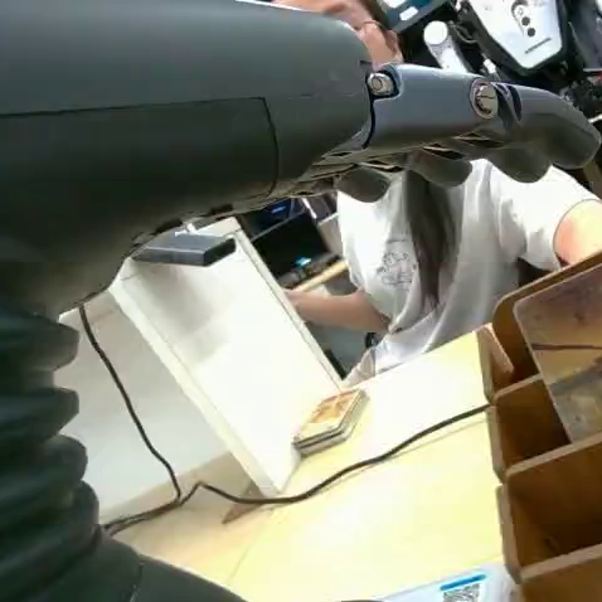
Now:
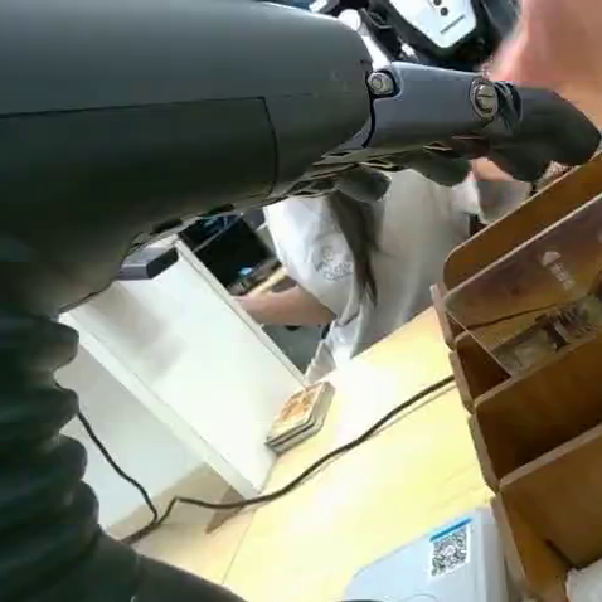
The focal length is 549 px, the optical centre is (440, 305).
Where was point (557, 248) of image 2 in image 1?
moved
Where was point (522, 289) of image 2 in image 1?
moved
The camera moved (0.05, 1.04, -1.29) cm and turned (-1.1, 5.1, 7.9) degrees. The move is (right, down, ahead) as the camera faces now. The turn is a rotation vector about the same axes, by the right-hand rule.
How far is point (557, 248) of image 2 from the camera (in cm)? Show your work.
Same point in image 1: it moved, so can't triangulate
Estimated depth ≈ 12.4 cm
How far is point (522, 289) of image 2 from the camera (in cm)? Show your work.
Same point in image 1: it moved, so can't triangulate
Estimated depth ≈ 13.1 cm
